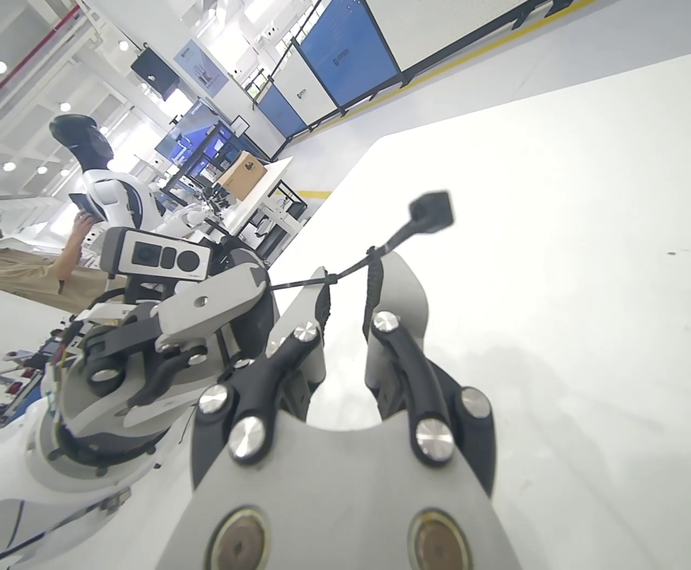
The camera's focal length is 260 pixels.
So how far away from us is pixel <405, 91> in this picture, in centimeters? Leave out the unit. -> 236.9
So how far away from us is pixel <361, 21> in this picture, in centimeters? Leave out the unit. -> 231.8
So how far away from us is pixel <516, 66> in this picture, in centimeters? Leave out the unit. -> 147.1
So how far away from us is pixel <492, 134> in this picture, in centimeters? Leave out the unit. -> 34.4
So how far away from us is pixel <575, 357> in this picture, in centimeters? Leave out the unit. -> 16.6
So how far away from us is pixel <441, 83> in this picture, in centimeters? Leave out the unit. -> 196.7
